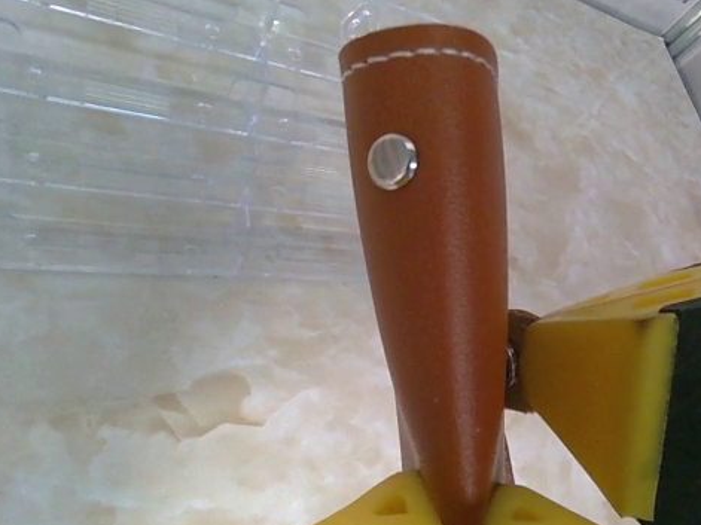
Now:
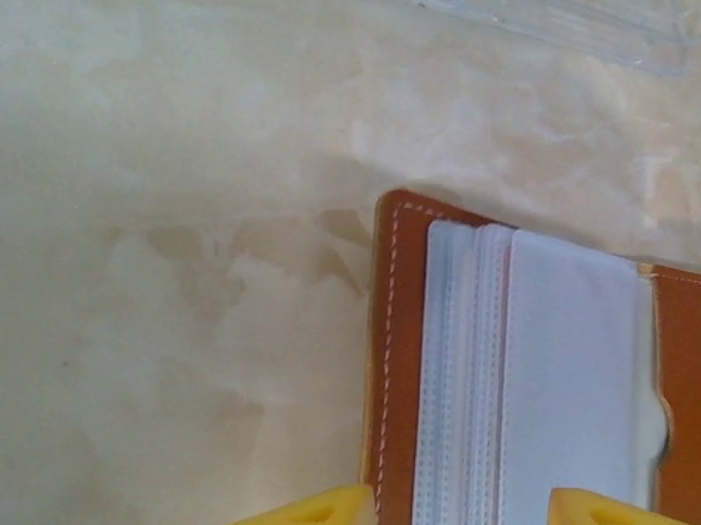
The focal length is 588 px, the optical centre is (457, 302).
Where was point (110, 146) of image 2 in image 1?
[30, 378]
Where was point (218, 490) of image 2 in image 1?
out of view
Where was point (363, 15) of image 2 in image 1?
[178, 289]
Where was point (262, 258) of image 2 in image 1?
[117, 425]
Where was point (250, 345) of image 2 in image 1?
[109, 474]
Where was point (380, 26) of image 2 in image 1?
[188, 292]
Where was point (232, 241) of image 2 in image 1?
[99, 419]
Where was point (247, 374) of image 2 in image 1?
[107, 490]
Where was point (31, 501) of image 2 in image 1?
out of view
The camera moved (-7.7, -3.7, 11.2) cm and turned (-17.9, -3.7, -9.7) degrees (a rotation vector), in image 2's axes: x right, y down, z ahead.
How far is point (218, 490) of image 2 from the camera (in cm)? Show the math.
In image 1: out of view, so can't triangulate
Estimated depth ≈ 11.7 cm
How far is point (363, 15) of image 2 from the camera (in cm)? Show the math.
In image 1: (178, 289)
Lens distortion: small
With the camera's turn undone = (178, 289) rotated by (17.9, 3.7, 9.7) degrees = (228, 54)
Parallax in x = 228 - 363 = -135 px
Pixels from centre = 228 - 457 = -229 px
Depth = (focal length * move right - pixels from centre * move ahead) / parallax = (588 * (-7.7) - (-229) * 11.2) / (-135) = (-4527.6 - (-2564.8)) / (-135) = -1962.8 / (-135) = 14.5 cm
